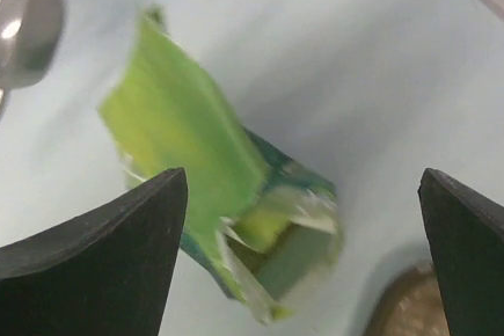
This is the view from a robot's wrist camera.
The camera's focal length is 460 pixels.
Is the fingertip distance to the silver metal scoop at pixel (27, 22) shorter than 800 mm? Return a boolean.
true
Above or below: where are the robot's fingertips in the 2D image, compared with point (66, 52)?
below
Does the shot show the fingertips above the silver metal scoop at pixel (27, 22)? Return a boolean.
false
